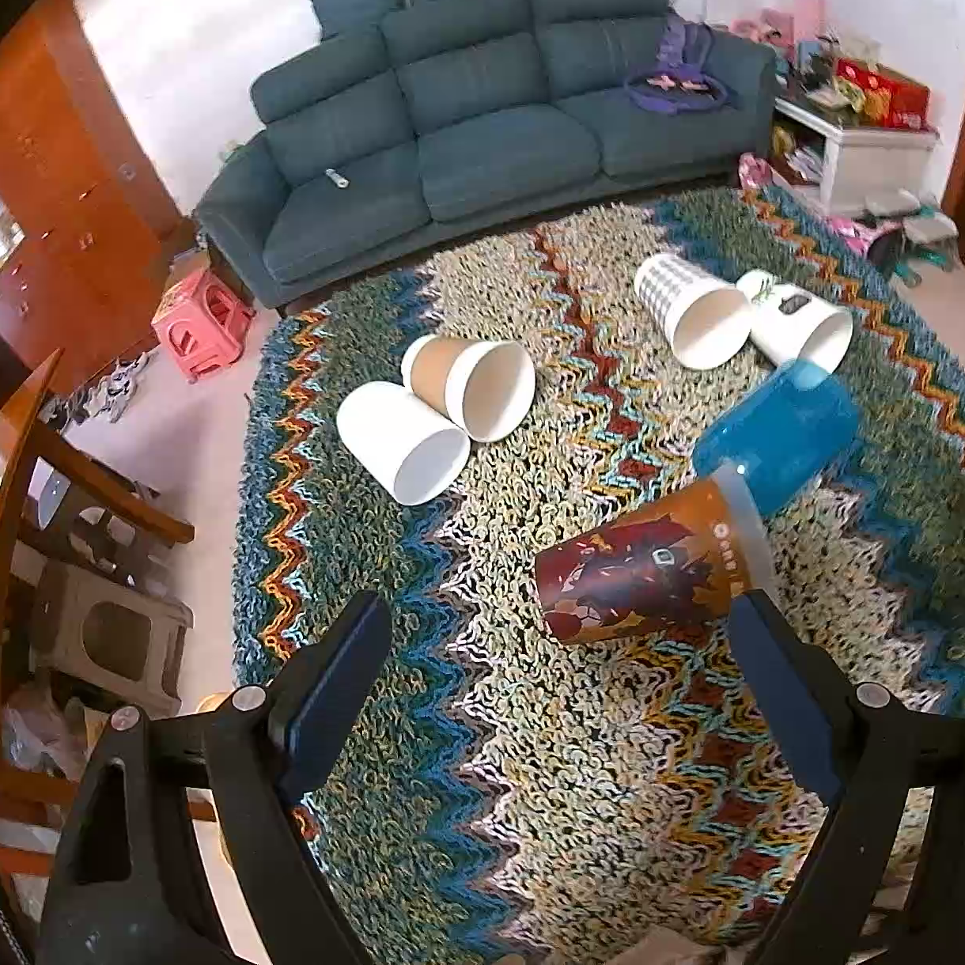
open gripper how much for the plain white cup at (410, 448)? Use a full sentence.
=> The width of the plain white cup at (410, 448) is 2.3 inches.
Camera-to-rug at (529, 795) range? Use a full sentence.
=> In camera coordinates, the rug at (529, 795) has a depth of 8.8 inches.
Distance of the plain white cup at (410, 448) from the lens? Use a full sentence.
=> From the lens, the plain white cup at (410, 448) is about 11.5 inches away.
